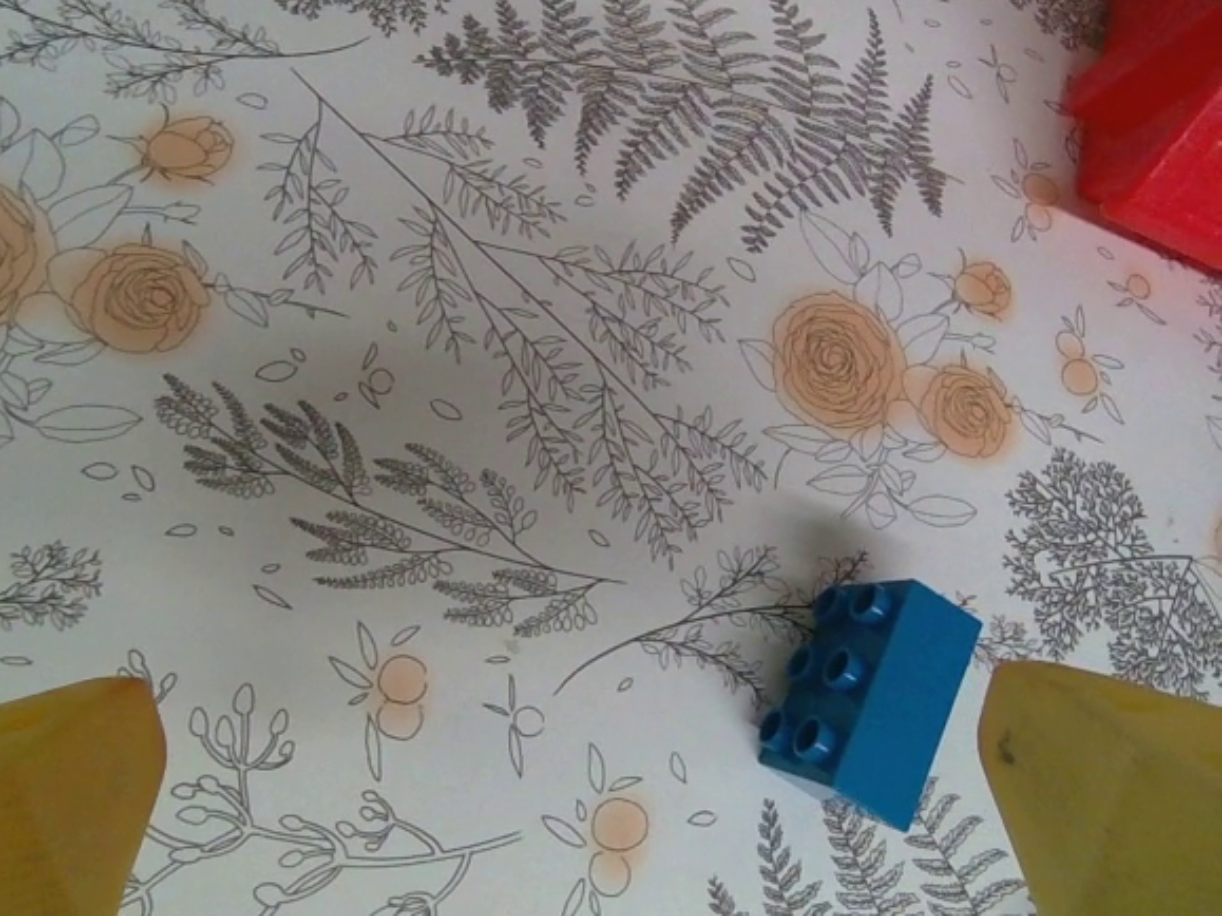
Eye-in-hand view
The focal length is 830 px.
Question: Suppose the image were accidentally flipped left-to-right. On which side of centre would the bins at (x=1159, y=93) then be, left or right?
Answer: Left.

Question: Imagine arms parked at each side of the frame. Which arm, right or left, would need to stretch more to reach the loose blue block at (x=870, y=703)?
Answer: Left.

